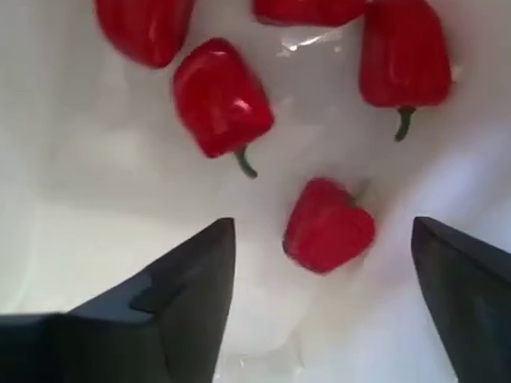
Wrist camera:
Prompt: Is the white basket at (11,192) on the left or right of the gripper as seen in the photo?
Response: Left.

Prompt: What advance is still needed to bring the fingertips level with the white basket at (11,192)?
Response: 0.040m.

